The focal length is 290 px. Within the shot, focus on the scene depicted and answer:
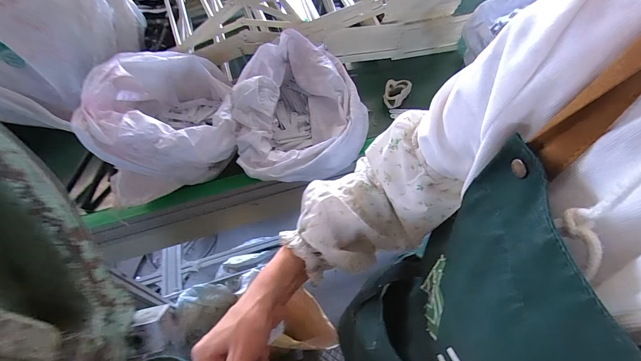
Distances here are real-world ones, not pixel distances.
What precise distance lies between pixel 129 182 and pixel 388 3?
2.606ft

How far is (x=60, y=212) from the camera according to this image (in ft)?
0.464

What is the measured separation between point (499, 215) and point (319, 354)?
109.5 centimetres

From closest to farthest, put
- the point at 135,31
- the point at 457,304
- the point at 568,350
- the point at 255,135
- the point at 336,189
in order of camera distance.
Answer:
1. the point at 568,350
2. the point at 457,304
3. the point at 336,189
4. the point at 255,135
5. the point at 135,31

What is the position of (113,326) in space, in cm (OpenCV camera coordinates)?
(-11.6, 8.2, 16.4)

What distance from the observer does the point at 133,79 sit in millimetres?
624

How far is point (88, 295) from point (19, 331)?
4.4cm

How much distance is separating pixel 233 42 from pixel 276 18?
0.138m

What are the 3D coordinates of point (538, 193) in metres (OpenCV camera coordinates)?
(0.119, 0.007, 0.160)

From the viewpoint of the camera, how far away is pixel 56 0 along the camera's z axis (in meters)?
0.763

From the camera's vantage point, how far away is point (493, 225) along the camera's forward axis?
0.654 ft

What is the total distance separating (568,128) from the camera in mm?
165

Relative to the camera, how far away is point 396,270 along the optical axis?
415mm

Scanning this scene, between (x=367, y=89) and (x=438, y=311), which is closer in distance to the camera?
(x=438, y=311)

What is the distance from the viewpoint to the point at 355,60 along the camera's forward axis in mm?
955

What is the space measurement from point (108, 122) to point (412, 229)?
1.921 ft

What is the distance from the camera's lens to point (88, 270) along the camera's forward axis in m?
0.153

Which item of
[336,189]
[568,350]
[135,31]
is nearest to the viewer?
[568,350]

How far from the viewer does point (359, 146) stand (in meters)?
0.692

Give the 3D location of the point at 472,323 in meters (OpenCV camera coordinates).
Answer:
(0.105, 0.099, 0.203)

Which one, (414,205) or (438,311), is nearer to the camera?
(438,311)

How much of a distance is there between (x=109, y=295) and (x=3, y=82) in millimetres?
935

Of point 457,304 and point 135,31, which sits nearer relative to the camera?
point 457,304
